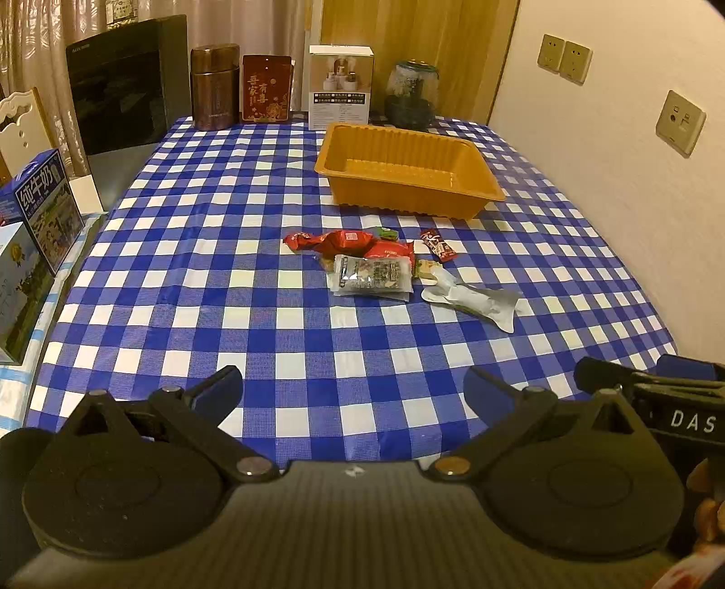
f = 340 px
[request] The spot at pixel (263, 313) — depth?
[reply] 0.334 meters
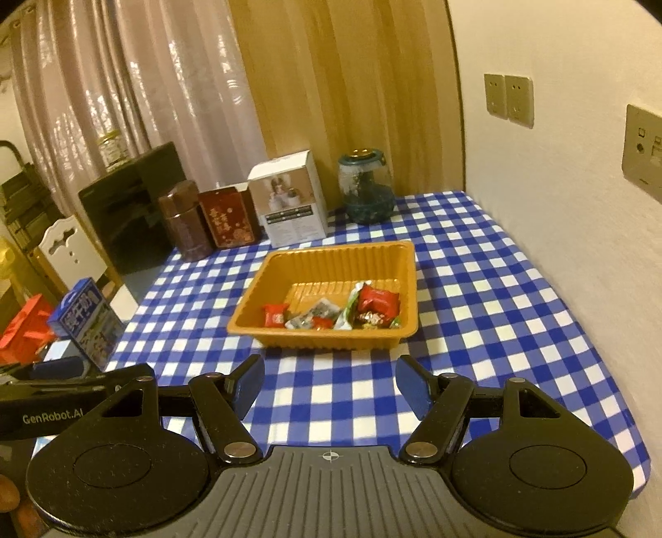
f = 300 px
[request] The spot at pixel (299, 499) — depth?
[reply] 0.044 meters
